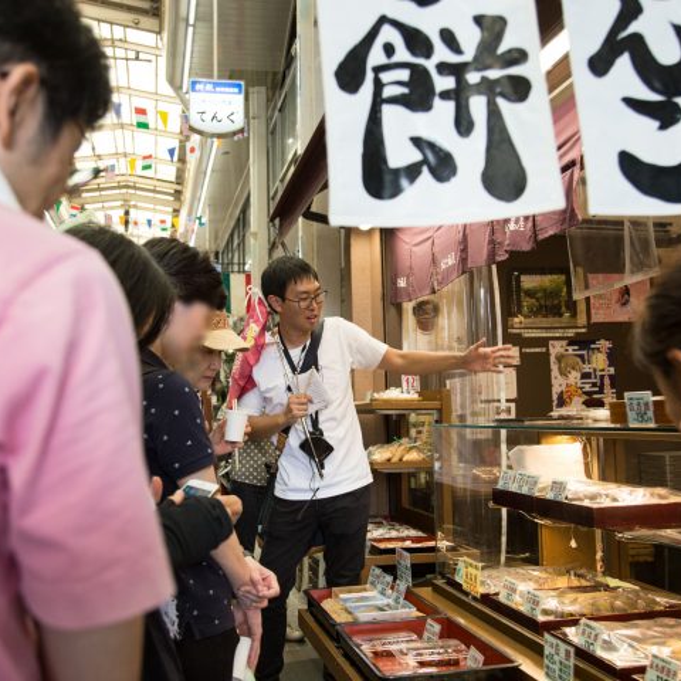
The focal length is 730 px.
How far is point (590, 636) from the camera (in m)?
2.453
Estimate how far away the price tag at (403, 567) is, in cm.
354.3
